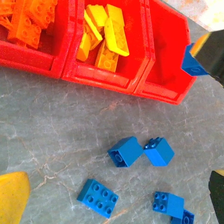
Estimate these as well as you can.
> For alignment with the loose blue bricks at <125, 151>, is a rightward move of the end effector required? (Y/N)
Y
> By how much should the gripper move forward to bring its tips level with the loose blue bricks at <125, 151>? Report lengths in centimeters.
15.1 centimeters
